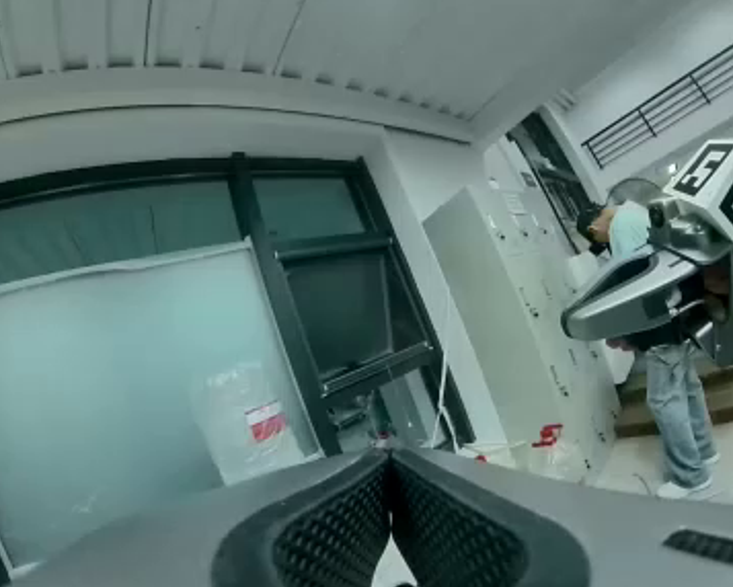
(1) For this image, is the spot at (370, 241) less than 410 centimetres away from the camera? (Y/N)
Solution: Y
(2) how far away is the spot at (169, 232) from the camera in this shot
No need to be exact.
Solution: The spot at (169, 232) sits about 153 centimetres away.
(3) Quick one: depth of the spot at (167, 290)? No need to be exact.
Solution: Looks like 138 centimetres.
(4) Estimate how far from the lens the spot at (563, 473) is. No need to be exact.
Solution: The spot at (563, 473) sits about 117 centimetres away.
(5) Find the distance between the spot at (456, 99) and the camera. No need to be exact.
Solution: Roughly 234 centimetres from the viewpoint.
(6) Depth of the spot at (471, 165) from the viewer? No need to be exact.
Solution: The depth is 260 centimetres.
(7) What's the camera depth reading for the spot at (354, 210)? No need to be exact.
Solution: The camera is 228 centimetres from the spot at (354, 210).
